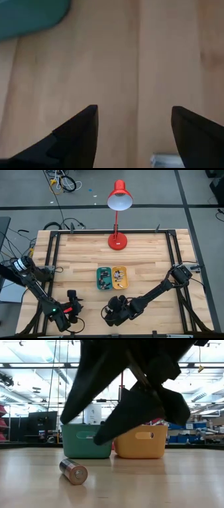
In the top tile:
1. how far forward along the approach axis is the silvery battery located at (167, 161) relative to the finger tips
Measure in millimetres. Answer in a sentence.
Along where the gripper points, the separation between its tips and the silvery battery located at (167, 161) is 20 millimetres.
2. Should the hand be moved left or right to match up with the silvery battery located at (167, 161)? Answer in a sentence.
With respect to the fingers, the silvery battery located at (167, 161) is located on the right.
